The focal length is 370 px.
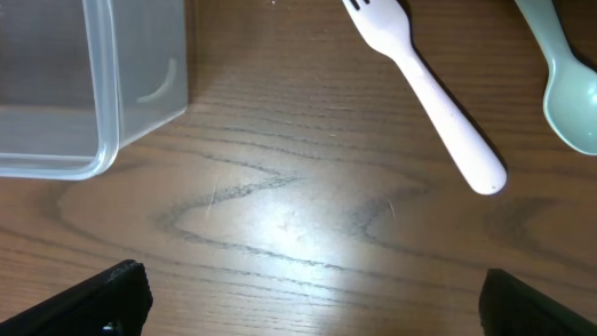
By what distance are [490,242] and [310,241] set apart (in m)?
0.119

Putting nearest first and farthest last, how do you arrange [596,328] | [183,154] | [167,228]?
[596,328]
[183,154]
[167,228]

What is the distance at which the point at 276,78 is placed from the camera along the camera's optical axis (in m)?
0.232

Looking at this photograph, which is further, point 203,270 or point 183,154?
point 203,270

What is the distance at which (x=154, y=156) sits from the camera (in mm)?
262

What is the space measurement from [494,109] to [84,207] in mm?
295

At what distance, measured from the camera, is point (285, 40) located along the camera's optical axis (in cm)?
22.4

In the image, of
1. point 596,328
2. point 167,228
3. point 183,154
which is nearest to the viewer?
point 596,328

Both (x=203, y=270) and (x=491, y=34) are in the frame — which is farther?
(x=203, y=270)

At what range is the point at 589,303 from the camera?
0.241m

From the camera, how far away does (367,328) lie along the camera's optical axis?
10.87 inches

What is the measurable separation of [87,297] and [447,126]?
7.94 inches

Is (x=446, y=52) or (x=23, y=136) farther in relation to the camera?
(x=23, y=136)

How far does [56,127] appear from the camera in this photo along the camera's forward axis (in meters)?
0.268

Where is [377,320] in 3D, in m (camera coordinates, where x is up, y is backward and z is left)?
(-0.112, -0.272, -0.059)

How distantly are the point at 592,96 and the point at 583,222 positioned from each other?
8.1 cm

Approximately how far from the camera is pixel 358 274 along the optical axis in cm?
26.4

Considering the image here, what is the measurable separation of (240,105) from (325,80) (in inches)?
2.25

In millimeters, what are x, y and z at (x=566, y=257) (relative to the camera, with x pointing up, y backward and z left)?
(-58, -234, -174)

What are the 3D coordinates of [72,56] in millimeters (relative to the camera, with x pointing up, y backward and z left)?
(75, -249, 151)

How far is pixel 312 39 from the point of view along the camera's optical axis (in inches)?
8.69

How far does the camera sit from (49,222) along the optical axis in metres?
0.295

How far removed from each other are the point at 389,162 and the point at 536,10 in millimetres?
115
